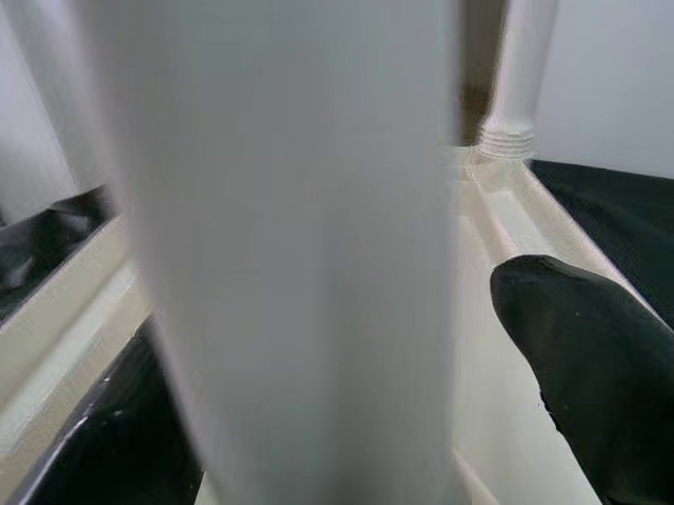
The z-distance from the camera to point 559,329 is 72 mm.
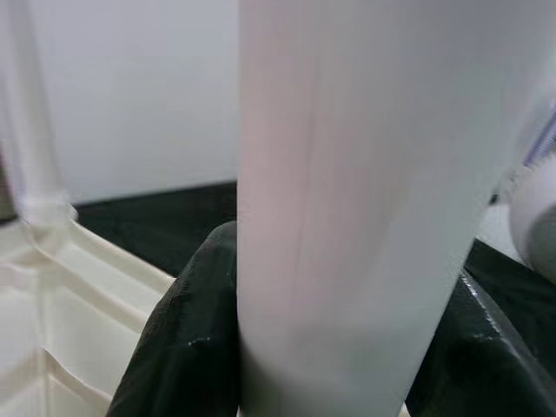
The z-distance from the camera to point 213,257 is 68 mm.
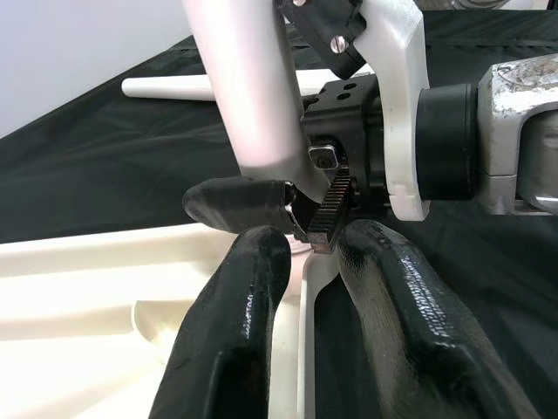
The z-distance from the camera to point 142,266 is 207 mm.
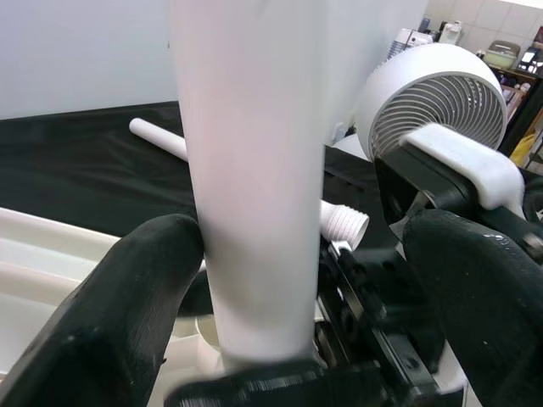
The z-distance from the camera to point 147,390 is 66 mm.
